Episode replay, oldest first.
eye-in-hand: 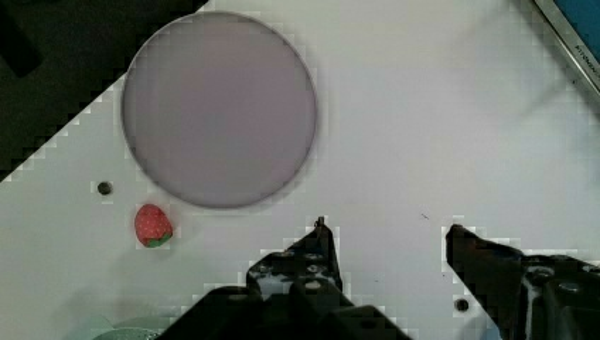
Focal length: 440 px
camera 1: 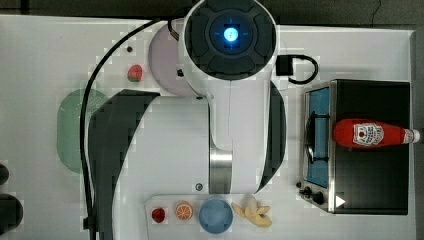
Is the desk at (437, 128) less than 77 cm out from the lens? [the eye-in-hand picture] Yes.
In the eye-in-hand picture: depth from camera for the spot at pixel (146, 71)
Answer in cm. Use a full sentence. The spot at pixel (146, 71) has a depth from the camera of 48.5 cm.
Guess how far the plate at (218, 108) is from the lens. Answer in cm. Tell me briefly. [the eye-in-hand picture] The plate at (218, 108) sits 49.5 cm from the camera.
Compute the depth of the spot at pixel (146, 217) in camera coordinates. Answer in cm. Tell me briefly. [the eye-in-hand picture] The spot at pixel (146, 217) sits 49.1 cm from the camera.
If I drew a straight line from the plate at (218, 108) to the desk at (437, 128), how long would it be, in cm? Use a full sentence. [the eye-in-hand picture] A straight line from the plate at (218, 108) to the desk at (437, 128) would be 25.6 cm long.
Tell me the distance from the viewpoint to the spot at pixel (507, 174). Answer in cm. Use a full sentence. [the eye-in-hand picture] From the lens, the spot at pixel (507, 174) is about 52.9 cm away.
